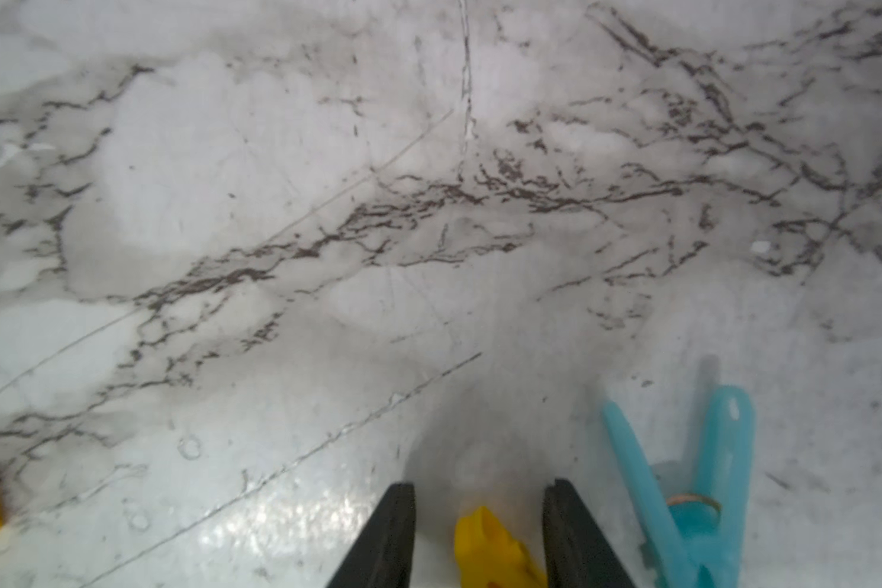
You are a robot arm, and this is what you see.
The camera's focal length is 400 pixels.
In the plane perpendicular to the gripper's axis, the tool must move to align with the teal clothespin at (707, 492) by 5.3 centimeters to the right and 0.5 centimeters up.
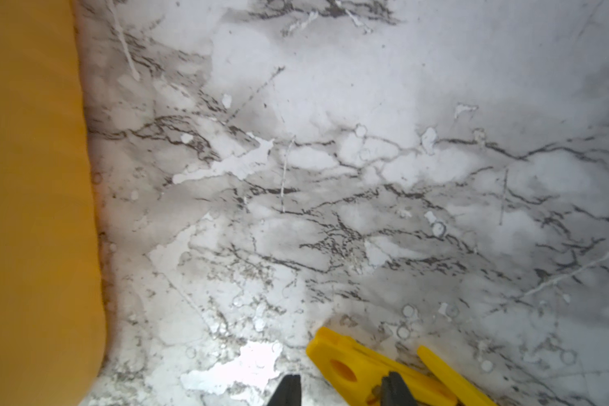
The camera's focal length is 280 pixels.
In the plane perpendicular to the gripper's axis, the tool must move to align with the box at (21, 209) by 10.6 centimeters to the left and 5.4 centimeters up.
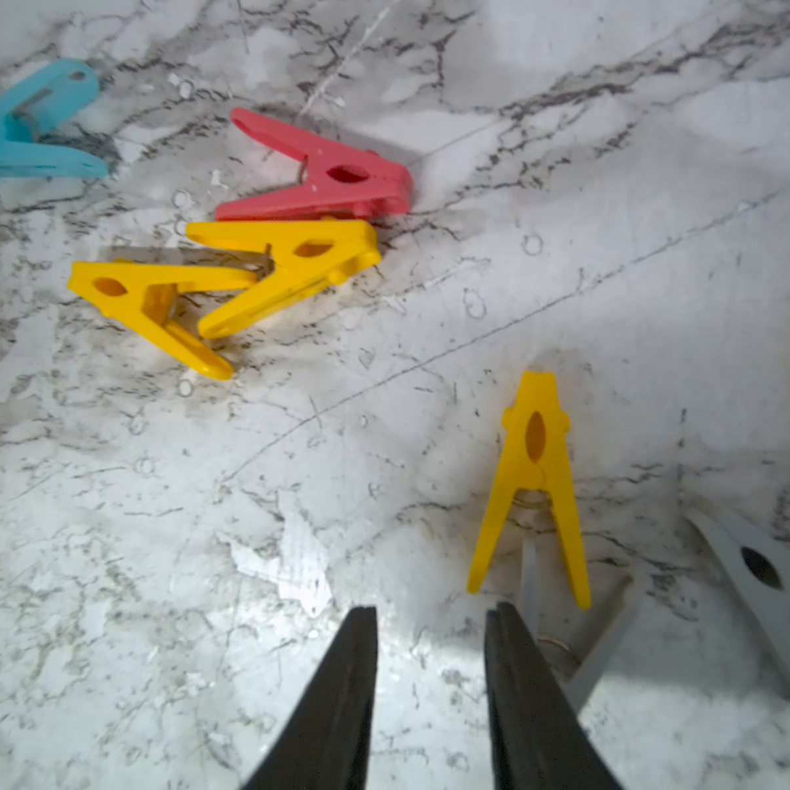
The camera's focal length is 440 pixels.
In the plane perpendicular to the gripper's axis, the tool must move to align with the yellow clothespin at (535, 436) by 2.5 centimeters to the right and 2.8 centimeters up.
